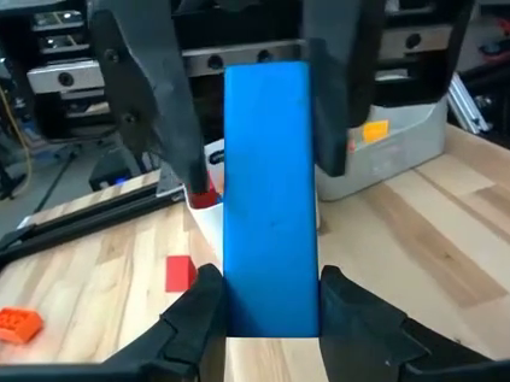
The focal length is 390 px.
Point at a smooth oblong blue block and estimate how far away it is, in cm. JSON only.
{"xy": [270, 235], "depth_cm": 10.4}
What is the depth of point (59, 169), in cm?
443.4
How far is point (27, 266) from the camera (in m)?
0.61
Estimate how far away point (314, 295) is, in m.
0.10
